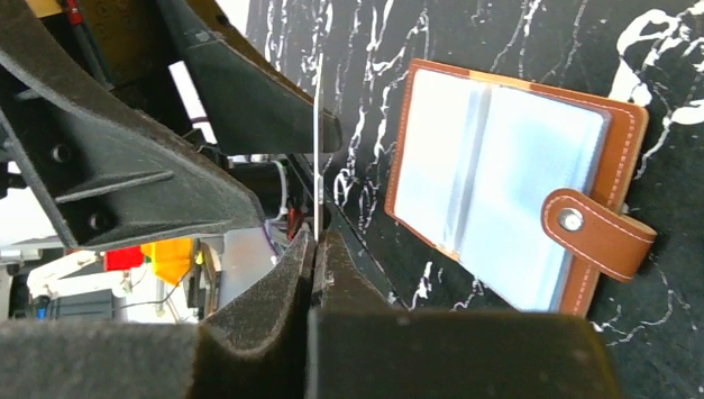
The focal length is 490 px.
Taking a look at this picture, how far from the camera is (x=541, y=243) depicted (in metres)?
0.213

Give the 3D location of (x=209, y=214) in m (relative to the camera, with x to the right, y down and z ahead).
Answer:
(-0.051, 0.005, 0.172)

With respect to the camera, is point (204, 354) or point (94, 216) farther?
point (94, 216)

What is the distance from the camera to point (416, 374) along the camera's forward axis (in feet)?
0.104

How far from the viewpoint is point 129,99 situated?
20.6 centimetres

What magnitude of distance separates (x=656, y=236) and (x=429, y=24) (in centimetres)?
18.2

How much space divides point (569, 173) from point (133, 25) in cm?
19.5

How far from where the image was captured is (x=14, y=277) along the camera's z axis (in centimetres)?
103.0

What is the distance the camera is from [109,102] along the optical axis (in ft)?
0.534

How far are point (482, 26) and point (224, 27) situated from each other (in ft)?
0.443

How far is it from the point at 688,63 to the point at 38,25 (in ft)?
0.736

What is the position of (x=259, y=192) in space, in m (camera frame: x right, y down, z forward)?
(-0.094, -0.007, 0.493)

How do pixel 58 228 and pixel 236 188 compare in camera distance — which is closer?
pixel 236 188

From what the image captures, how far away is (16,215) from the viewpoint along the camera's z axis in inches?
17.83

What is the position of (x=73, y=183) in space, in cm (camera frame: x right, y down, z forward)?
(-10.4, -0.6, 17.9)

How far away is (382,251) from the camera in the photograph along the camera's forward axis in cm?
36.0

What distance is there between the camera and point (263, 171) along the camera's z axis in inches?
19.60

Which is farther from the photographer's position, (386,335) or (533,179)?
(533,179)

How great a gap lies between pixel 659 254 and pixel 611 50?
82 millimetres

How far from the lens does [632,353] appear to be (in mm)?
192

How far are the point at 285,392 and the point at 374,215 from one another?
1.038 ft

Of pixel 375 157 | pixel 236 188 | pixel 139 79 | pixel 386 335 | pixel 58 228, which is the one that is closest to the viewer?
pixel 386 335

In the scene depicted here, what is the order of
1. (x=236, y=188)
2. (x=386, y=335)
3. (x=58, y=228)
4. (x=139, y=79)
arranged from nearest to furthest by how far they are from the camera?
(x=386, y=335) < (x=236, y=188) < (x=58, y=228) < (x=139, y=79)
